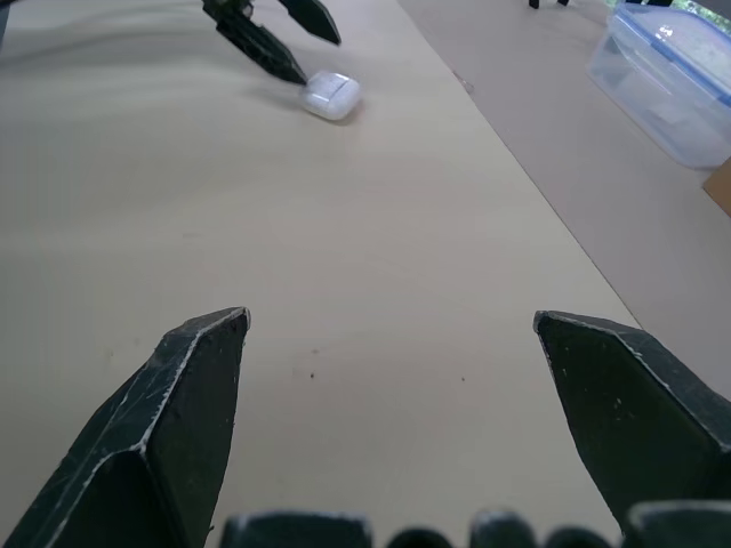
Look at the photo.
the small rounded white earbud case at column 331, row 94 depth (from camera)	351mm
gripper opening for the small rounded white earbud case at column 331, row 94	41mm
